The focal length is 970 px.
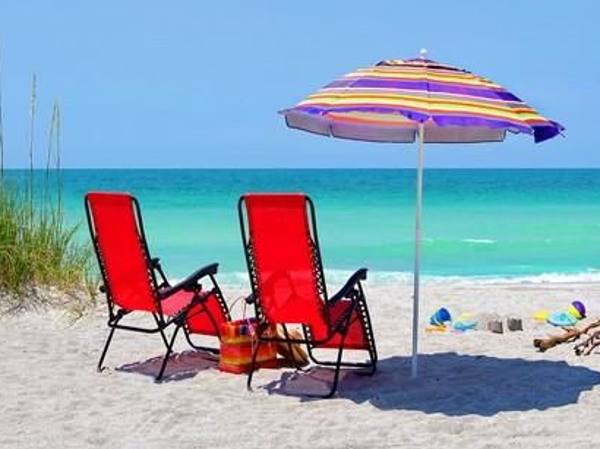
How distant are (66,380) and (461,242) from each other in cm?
1431

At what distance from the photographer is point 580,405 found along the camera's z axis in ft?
15.5

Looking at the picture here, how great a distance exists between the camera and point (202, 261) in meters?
15.1

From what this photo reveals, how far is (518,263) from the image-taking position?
1485 centimetres

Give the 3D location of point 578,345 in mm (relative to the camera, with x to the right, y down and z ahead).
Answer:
(1721, 747, 6014)

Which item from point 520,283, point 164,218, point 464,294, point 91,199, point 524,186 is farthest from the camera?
point 524,186

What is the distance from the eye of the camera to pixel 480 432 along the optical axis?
428cm

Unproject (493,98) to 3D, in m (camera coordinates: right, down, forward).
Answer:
(0.94, -0.61, 4.63)

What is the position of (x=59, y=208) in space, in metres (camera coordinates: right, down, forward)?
(-1.90, -0.13, 7.77)

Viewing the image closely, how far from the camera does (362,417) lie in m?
4.56

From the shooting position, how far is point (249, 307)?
25.8 feet

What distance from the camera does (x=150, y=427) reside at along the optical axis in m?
4.39

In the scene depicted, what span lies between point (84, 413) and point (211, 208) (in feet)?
85.9

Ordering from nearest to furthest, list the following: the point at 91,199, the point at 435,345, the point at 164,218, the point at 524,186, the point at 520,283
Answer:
the point at 91,199
the point at 435,345
the point at 520,283
the point at 164,218
the point at 524,186

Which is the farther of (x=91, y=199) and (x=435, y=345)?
(x=435, y=345)

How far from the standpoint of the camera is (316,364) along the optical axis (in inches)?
225

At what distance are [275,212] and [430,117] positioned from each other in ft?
3.14

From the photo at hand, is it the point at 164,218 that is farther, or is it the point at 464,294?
the point at 164,218

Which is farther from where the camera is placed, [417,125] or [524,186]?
[524,186]

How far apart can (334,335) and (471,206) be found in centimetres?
2770

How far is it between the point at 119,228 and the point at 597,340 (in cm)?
307

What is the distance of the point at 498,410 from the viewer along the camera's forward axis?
465cm

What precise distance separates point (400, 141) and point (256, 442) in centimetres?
249
